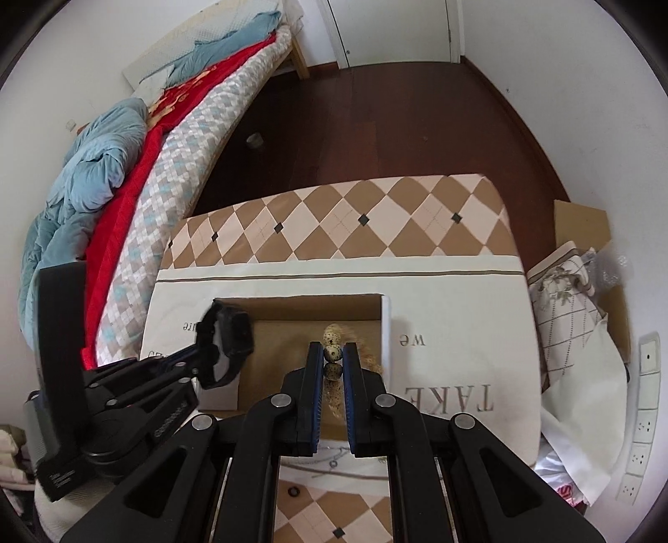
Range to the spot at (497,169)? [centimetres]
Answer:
roughly 82 centimetres
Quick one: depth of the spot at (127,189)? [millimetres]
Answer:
roughly 491 millimetres
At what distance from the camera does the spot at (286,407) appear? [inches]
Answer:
roughly 3 inches
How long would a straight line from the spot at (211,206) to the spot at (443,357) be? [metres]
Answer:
roughly 1.23 metres
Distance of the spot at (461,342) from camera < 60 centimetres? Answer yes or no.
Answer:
yes
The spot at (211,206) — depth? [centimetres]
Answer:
roughly 113 centimetres
